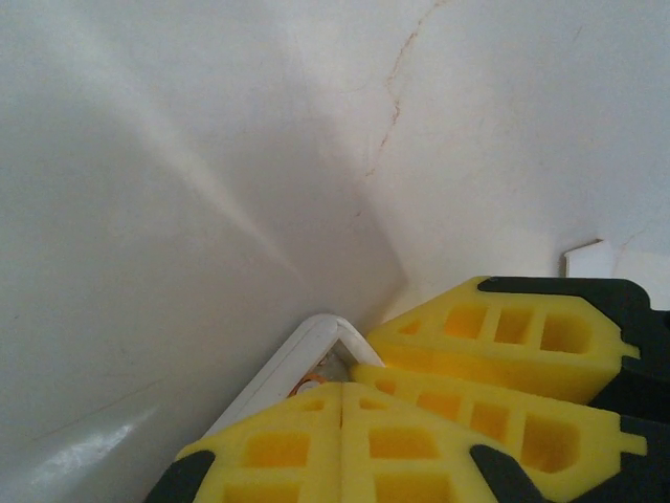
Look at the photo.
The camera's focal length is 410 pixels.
- TCP centering move for the remote control at (314, 337): left: 0.3 inches, then up: 0.2 inches
- end effector to the remote control at (314, 337) axial: 0.7 inches
